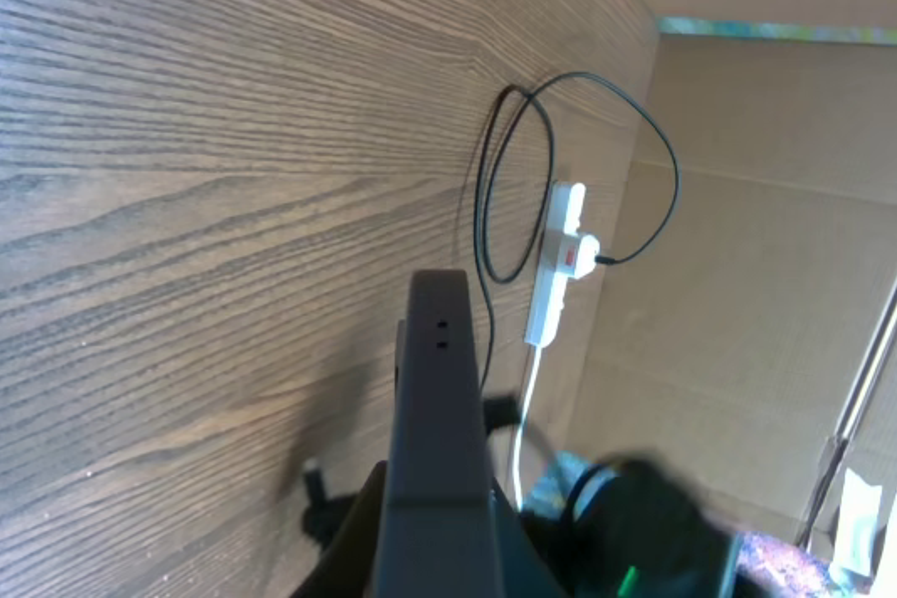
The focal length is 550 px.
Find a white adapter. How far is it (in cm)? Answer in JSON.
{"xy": [568, 247], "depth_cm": 63.6}
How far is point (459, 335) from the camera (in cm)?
10.6
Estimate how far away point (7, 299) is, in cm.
18.5
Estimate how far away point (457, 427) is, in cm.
8.6
